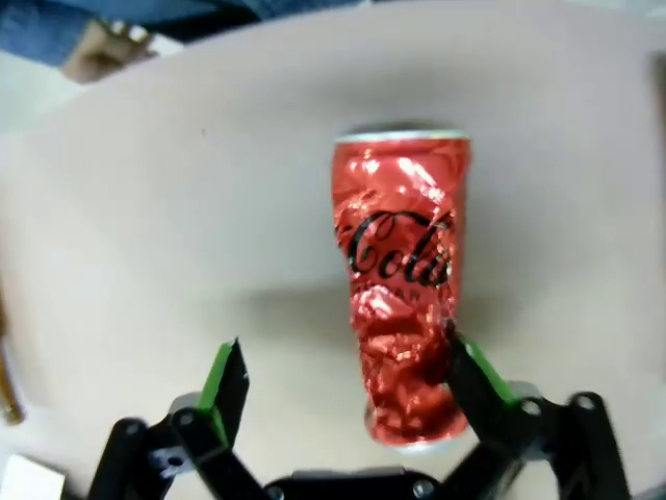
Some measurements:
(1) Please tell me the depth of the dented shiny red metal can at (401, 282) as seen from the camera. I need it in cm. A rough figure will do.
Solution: 13
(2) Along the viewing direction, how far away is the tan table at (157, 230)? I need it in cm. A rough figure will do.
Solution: 21
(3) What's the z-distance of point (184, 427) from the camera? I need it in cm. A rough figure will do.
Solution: 9
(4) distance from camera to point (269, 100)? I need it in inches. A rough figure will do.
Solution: 7
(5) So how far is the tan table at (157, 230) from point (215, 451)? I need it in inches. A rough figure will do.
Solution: 6
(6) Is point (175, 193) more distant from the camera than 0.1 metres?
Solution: Yes
